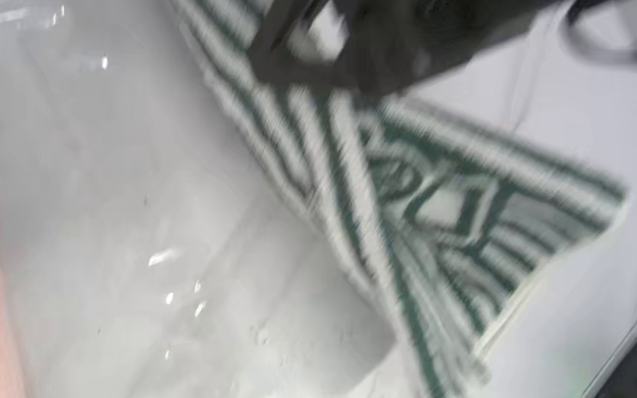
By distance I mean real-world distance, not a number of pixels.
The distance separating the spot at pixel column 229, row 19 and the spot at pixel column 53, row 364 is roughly 0.174 metres.
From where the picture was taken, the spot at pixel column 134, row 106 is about 0.281 metres away.
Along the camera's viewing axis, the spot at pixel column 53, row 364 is 0.230 metres out.
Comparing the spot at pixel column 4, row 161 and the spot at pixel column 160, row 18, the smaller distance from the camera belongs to the spot at pixel column 4, row 161.
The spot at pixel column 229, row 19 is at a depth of 0.244 metres.
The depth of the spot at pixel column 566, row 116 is 0.491 metres.
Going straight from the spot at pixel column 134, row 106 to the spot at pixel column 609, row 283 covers 0.424 metres.
